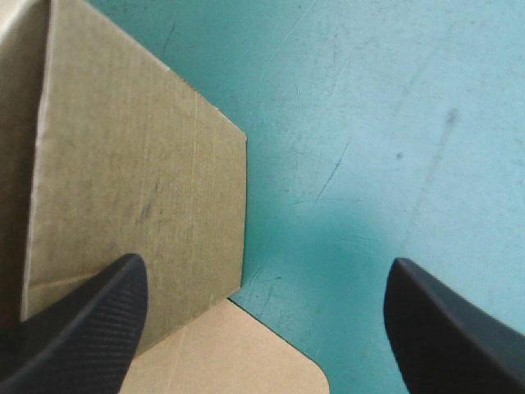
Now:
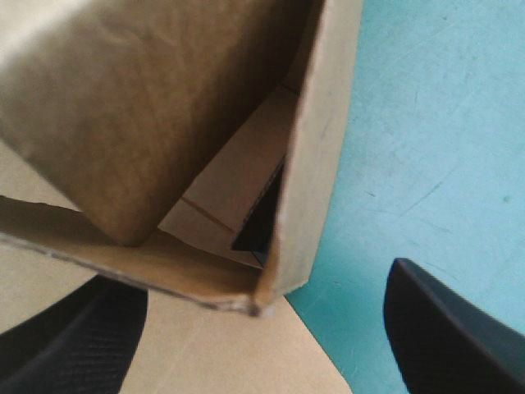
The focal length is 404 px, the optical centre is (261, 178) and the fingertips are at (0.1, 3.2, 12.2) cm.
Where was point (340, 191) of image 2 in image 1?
[258, 197]
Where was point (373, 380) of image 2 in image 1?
[338, 352]
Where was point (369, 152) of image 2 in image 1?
[272, 153]
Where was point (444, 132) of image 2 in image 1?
[329, 113]
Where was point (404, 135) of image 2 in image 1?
[297, 128]
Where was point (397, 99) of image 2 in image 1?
[281, 97]
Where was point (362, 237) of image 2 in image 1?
[289, 231]
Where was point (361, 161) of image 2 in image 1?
[268, 163]
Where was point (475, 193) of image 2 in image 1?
[371, 159]
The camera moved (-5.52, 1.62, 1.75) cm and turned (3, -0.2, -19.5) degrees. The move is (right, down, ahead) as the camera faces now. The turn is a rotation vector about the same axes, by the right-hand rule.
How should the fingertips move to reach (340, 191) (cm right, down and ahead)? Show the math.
Same point in image 1: (258, 197)
Lens distortion: small
Without the rotation = (258, 197) rotated by (-3, 0.2, 19.5) degrees = (250, 216)
Parallax in x = 250 - 340 = -90 px
Pixels from centre = 250 - 261 = -11 px
Depth = (focal length * move right - pixels from centre * move ahead) / parallax = (404 * (-5.52) - (-11) * 1.75) / (-90) = (-2230.08 - (-19.25)) / (-90) = -2210.83 / (-90) = 24.6 cm
Right of the camera = (x - centre x) * depth / focal length = (340 - 261) * 24.6 / 404 = 4.8 cm
Down from the camera = (y - centre y) * depth / focal length = (191 - 178) * 24.6 / 404 = 0.8 cm
Offset = (right, down, depth) - fingertips = (4.8, 0.8, 24.6) - (0.1, 3.2, 12.2) = (4.7, -2.4, 12.4) cm
Between the fingers? no
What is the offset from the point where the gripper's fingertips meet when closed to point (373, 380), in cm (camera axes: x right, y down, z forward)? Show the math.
Same point in image 1: (338, 352)
Lens distortion: small
Without the rotation = (338, 352) rotated by (-3, 0.2, 19.5) degrees = (274, 394)
Parallax in x = 274 - 373 = -99 px
Pixels from centre = 274 - 261 = 13 px
Depth = (focal length * move right - pixels from centre * move ahead) / parallax = (404 * (-5.52) - 13 * 1.75) / (-99) = (-2230.08 - 22.75) / (-99) = -2252.83 / (-99) = 22.8 cm
Right of the camera ~ 6.2 cm
Down from the camera ~ 11.2 cm
Offset = (right, down, depth) - fingertips = (6.2, 11.2, 22.8) - (0.1, 3.2, 12.2) = (6.1, 8.0, 10.6) cm
Between the fingers? no
